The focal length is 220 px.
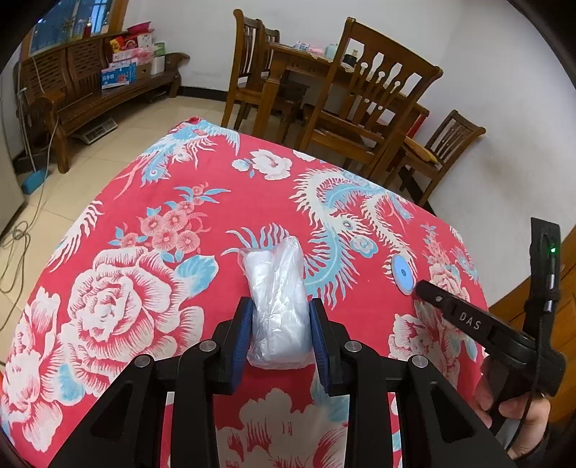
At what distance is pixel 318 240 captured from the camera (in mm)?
216

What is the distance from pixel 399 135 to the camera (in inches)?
37.41

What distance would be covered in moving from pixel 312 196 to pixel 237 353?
0.707 feet

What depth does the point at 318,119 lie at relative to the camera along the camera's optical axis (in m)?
0.833

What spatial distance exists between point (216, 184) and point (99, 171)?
127.0cm

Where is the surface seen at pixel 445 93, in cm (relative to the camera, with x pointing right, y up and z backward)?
(150.6, 142.2, -126.5)

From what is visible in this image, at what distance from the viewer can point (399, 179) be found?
1.889 meters

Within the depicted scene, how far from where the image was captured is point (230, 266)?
16.7 cm

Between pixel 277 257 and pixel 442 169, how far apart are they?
164.5 cm

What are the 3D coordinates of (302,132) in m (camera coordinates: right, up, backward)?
(0.092, 0.541, -0.960)

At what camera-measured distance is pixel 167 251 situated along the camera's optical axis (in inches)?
6.20

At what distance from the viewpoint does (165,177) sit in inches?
8.15

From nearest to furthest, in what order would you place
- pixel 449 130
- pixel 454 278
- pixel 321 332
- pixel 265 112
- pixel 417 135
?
1. pixel 321 332
2. pixel 454 278
3. pixel 265 112
4. pixel 449 130
5. pixel 417 135

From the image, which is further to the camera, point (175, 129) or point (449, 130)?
point (449, 130)

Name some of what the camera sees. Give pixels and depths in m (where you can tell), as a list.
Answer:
- wooden bench (89, 90)
- crumpled clear plastic bag (277, 298)
- disc (402, 273): 0.224 m
- red flowered tablecloth (144, 288): 0.133 m

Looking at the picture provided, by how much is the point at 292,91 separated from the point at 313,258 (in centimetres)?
187.8

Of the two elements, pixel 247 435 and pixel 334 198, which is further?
pixel 334 198

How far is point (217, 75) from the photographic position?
175.1 centimetres
